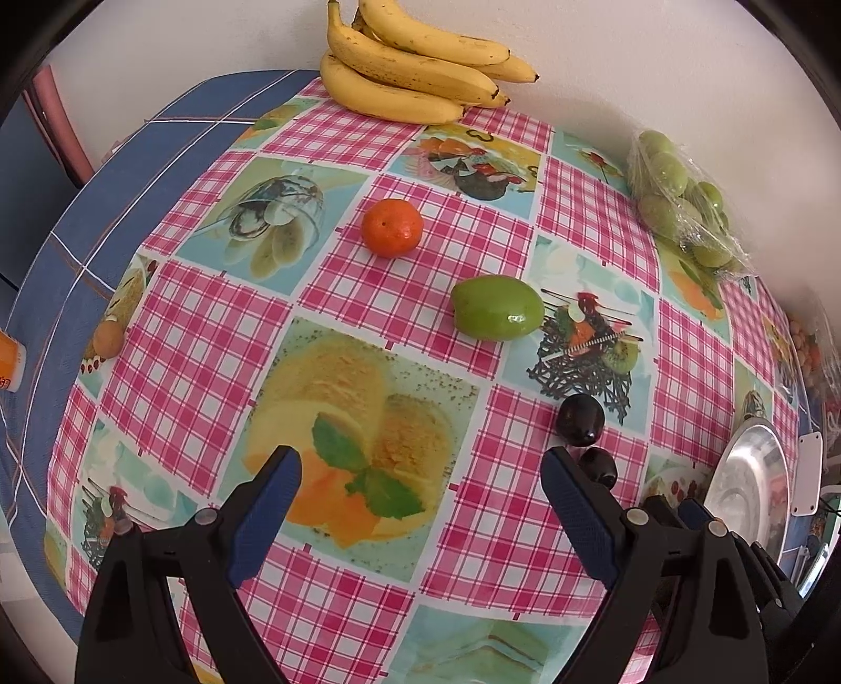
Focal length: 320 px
In camera coordinates, the green fruit @ (494, 307) has a depth of 6.3 in.
Edge to edge, the green fruit @ (494, 307) spans 1.4 in.
